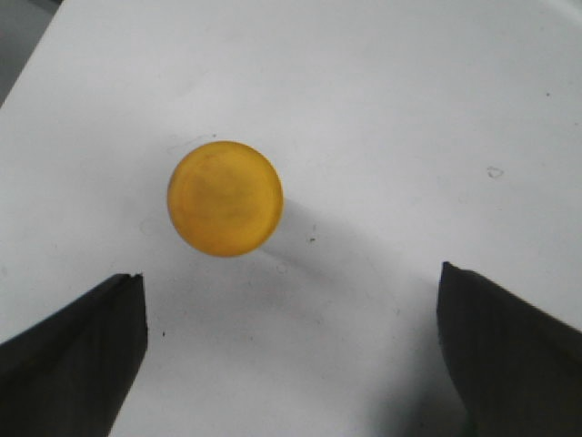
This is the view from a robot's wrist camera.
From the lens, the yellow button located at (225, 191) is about 15cm away.
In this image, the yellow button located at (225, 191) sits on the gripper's left.
